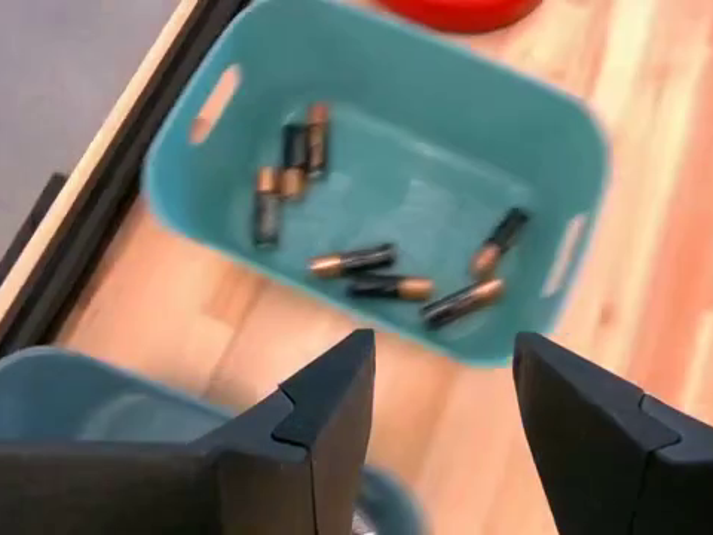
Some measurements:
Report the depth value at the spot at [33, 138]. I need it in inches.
50.2in
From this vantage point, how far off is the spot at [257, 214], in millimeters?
292mm
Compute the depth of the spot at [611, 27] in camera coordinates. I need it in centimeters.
32.7cm
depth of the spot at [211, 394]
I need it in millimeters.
281mm
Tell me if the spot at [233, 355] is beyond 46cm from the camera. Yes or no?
No
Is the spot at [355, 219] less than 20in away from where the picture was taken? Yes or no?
Yes
